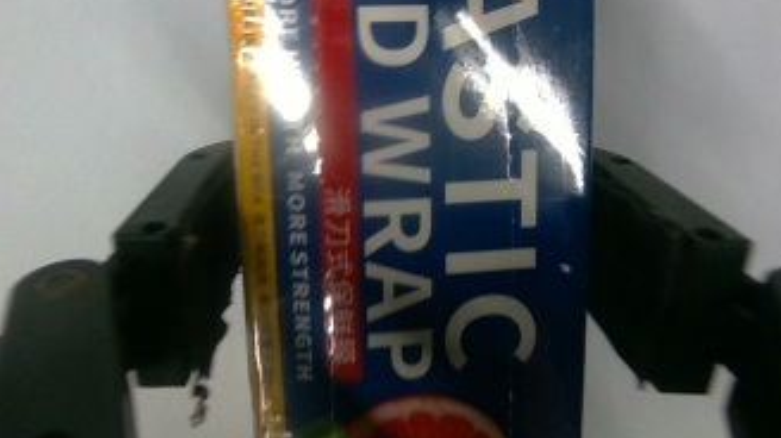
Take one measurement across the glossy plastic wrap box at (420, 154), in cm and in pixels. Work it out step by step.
Physical span ≈ 4.8 cm
Endpoints: (239, 154), (589, 154)
Span in the image = 589 − 239 = 350 px
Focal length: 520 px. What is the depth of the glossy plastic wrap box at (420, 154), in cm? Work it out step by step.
Depth = focal length × physical span ÷ span in the image = 520 × 4.8 ÷ 350 = 7.1 cm
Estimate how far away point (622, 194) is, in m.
0.078
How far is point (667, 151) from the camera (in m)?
0.129
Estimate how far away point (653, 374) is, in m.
0.073
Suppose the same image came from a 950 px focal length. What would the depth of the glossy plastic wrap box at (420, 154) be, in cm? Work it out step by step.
Depth = focal length × physical span ÷ span in the image = 950 × 4.8 ÷ 350 = 13.0 cm
